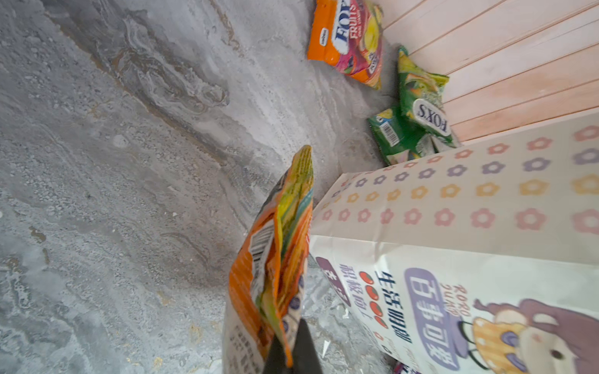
Estimate how far from the lens point (420,133) is. (Unit: mm) Reply in plain English.
Looking through the camera, point (420,133) is about 459 mm away.
Can you tell if point (521,126) is closer to the camera than point (400,155)?
No
What is the distance between point (432,124) and point (400,155), measured point to point? (Unit: mm) Reply in plain English.
A straight line from point (432,124) to point (400,155) would be 90 mm long.
Say which is nearer to the lens: point (498,32) or point (151,326). Reply in plain English.
Of point (498,32) and point (151,326), the one in front from the camera's view is point (151,326).
Do you think point (432,124) or point (176,283) is closer to the camera? Reply in plain English.
Depth-wise, of point (432,124) and point (176,283), the nearer is point (176,283).
Calculate the distance from point (176,283) to point (498,32). (Unit: mm) Reply in plain English.
Straight-line distance, point (176,283) to point (498,32): 561 mm.
